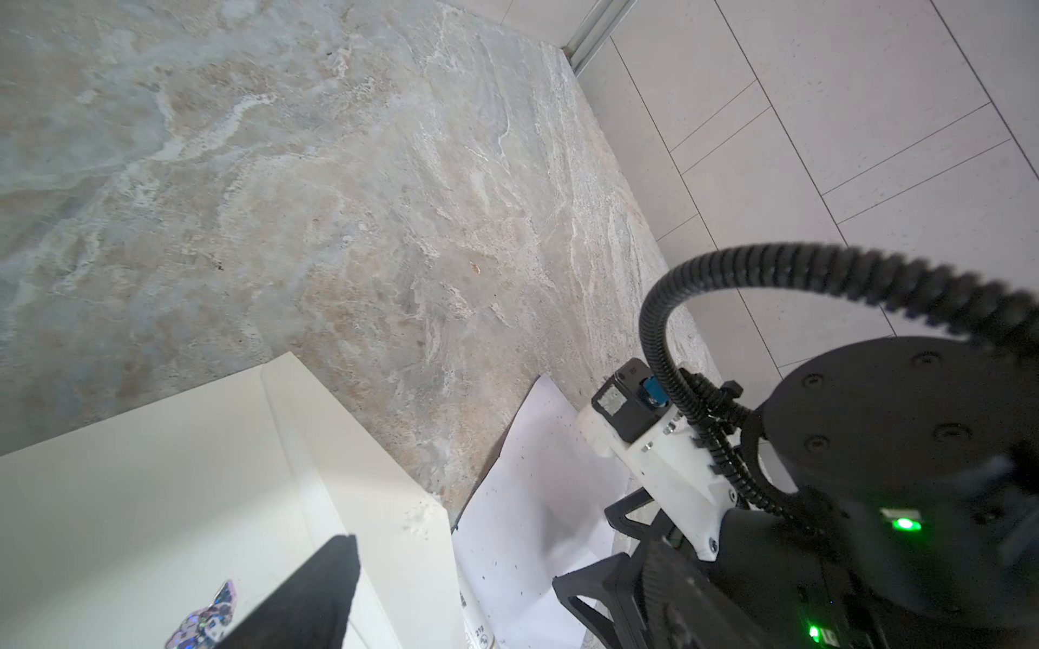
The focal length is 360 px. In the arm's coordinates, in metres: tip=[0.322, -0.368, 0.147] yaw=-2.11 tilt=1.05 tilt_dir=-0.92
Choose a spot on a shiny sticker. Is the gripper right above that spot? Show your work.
Shiny sticker: at (204, 617)
Going straight down, the gripper lands at: (356, 550)
Error right in the image ≈ -0.060 m
Error up in the image ≈ -0.023 m
Image right, in the arm's axes = (cos(yaw), sin(yaw)) = (cos(-2.11), sin(-2.11)) = (-0.513, -0.858)
Image up, in the arm's axes = (-sin(yaw), cos(yaw)) = (0.858, -0.513)
Move = error right · image right + error up · image up = -0.060 · (-0.513, -0.858) + (-0.023) · (0.858, -0.513) = (0.011, 0.063) m
Target = tip + move = (0.322, -0.368) + (0.011, 0.063) = (0.333, -0.305) m
Length of the move = √(0.011² + 0.063²) = 0.064 m
Lined up (within 0.02 m)? 0.064 ≥ 0.02, so no
